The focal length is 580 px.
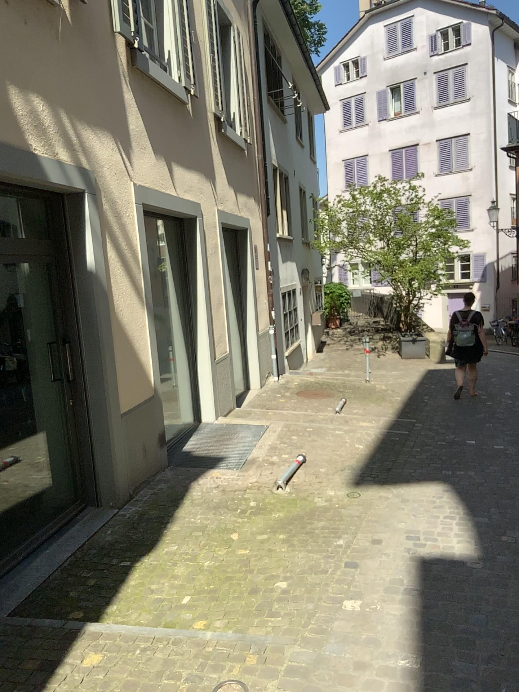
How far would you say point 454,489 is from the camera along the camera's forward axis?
15.0ft

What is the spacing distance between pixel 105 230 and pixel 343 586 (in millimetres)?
3132

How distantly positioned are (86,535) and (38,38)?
11.2 feet

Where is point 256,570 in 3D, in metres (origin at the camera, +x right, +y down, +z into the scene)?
(-0.02, 1.34, 3.42)

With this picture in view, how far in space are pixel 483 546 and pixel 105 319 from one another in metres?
3.09

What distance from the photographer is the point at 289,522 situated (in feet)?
13.5

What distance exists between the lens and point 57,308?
4453 mm

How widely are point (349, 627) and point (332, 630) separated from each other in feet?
0.26

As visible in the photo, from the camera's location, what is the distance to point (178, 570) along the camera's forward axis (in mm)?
3523

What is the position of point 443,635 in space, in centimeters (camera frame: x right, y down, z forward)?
(82, 131, 261)

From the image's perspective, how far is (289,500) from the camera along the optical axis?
4559mm

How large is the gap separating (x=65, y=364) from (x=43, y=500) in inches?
41.0

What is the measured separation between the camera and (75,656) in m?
2.61

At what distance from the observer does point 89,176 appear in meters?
4.35

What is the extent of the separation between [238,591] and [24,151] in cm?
293

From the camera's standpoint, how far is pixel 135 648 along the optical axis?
2662 millimetres

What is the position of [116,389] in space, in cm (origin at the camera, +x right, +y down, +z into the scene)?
(-116, 36, 463)

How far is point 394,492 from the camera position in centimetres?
459
